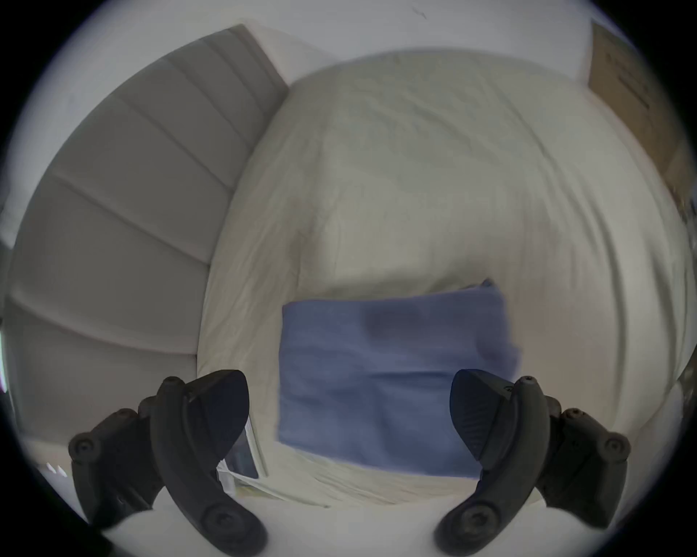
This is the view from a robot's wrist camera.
Can you tell me whether pixel <282, 123> or pixel <362, 167> is closer to the camera?
Answer: Pixel <362, 167>
In the actual world, pixel <362, 167> is how far from pixel <305, 230>? Answer in cm.
Answer: 12.3 cm
Can you measure pixel <433, 412> to pixel <382, 148>? Answer in cm.
Answer: 33.8 cm
distance from camera to pixel <433, 412>? Answer in cm.
Answer: 14.5 cm
quick q: pixel <382, 148> under 15 cm from the cam?
Answer: No
Could you estimate how far pixel <305, 230> is from the camera? Answer in cm.
Answer: 26.2 cm
